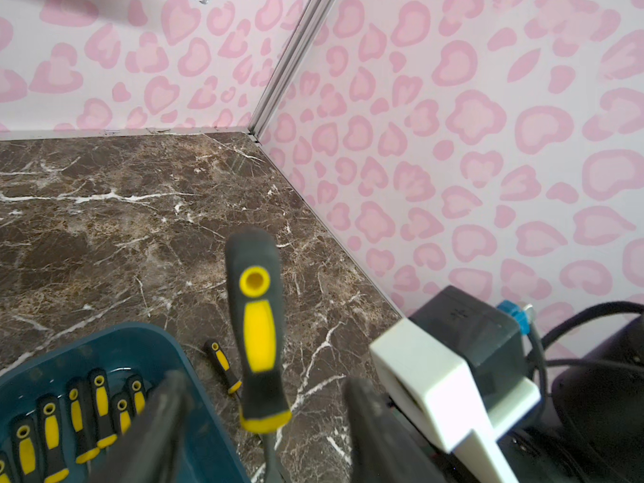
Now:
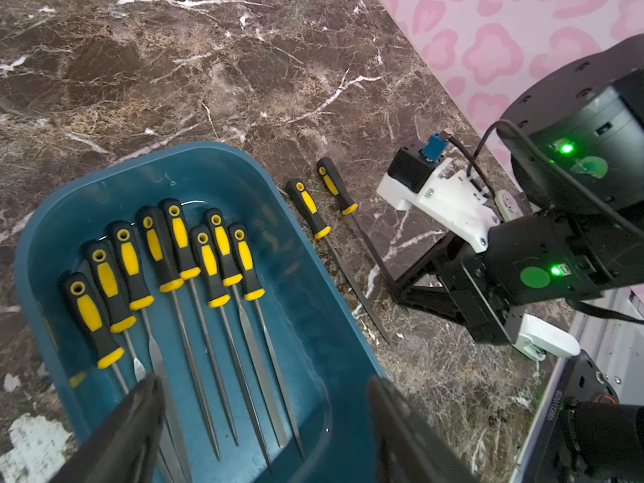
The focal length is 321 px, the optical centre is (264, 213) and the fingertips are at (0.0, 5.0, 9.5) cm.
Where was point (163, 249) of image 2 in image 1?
[84, 420]
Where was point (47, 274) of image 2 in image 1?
out of view
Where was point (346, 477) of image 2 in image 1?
out of view
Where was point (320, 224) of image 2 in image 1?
[232, 379]
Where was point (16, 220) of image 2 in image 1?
out of view
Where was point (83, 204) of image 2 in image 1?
[17, 384]
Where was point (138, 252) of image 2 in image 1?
[61, 424]
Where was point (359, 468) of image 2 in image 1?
out of view
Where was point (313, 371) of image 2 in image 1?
out of view
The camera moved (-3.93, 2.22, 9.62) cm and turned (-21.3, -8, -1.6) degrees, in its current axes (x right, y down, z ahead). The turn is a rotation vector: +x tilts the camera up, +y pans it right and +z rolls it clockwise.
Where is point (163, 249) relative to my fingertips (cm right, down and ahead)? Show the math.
Same point in image 1: (84, 420)
Lens distortion: small, but non-square pixels can throw off triangulation
Depth by eye ≈ 23.9 cm
Right of the camera = (x - centre x) · depth / focal length = (163 - 264) · 23.9 / 321 = -7.5 cm
Down from the camera = (y - centre y) · depth / focal length = (249 - 213) · 23.9 / 321 = 2.7 cm
Offset = (right, down, depth) - fingertips = (-7.5, 2.7, 23.9) - (0.0, 5.0, 9.5) = (-7.5, -2.3, 14.4) cm
Is that point where the fingertips would close? no
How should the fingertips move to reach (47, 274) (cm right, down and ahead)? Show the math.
Same point in image 1: out of view, so can't triangulate
Depth by eye ≈ 19.6 cm
Right of the camera ≈ -13.2 cm
Down from the camera ≈ 3.5 cm
Offset = (right, down, depth) - fingertips = (-13.2, 3.5, 19.6) - (0.0, 5.0, 9.5) = (-13.2, -1.5, 10.1) cm
Is that point where the fingertips would close? no
